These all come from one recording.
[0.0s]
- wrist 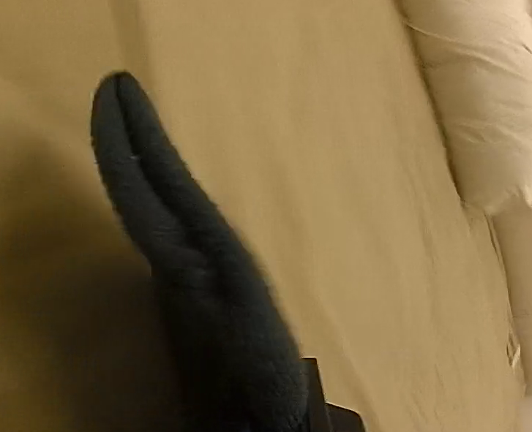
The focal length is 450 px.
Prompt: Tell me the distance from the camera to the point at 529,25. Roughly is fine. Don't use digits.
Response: ninety-three centimetres

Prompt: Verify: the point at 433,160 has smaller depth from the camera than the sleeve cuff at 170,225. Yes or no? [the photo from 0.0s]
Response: no

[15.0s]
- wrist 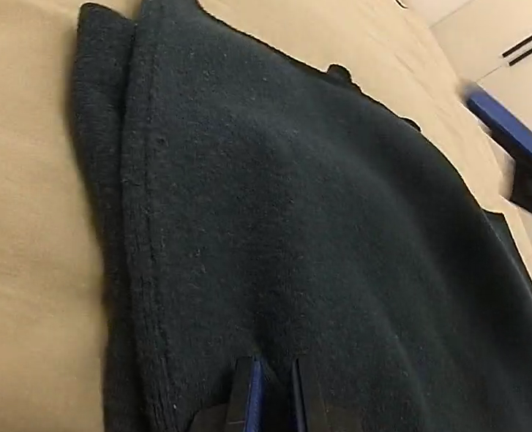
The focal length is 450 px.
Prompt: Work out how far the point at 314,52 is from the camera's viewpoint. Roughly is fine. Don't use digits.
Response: thirty-seven centimetres

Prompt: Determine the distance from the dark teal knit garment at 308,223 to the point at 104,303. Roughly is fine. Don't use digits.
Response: seven centimetres

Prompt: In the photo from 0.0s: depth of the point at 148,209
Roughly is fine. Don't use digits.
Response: ten centimetres

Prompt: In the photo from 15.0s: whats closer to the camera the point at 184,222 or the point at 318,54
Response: the point at 184,222

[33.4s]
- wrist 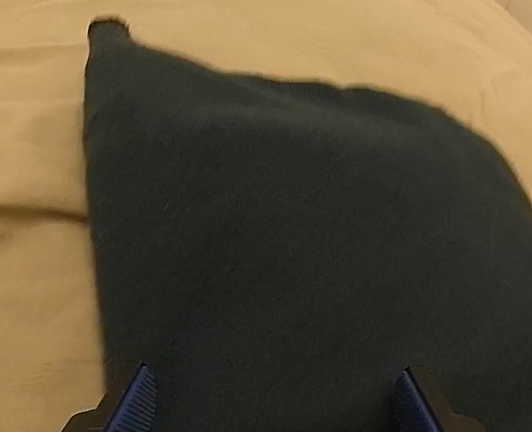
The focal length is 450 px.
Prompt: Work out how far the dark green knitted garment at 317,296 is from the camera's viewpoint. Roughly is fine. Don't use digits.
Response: fourteen centimetres

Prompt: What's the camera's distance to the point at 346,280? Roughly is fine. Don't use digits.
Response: fourteen centimetres

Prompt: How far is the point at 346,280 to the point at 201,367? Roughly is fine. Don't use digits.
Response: six centimetres

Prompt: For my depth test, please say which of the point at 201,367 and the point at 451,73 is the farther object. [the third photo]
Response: the point at 451,73

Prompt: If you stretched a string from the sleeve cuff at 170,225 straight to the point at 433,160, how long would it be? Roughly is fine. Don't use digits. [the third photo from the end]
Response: sixty-six centimetres

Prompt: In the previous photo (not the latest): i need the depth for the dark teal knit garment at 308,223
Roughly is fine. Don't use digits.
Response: sixteen centimetres

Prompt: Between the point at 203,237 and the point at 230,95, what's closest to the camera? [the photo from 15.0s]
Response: the point at 203,237

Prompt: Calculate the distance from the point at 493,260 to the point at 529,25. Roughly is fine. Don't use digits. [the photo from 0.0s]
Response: seventy-two centimetres

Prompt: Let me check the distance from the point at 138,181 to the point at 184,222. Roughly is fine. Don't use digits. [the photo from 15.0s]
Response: two centimetres

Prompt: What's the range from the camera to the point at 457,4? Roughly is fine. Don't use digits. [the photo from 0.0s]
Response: ninety-four centimetres

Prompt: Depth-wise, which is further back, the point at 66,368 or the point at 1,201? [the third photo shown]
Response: the point at 1,201

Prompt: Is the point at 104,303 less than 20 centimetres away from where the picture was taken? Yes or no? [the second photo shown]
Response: yes

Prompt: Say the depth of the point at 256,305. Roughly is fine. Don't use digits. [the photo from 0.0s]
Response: nine centimetres

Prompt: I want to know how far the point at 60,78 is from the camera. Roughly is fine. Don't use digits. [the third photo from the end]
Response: thirteen centimetres

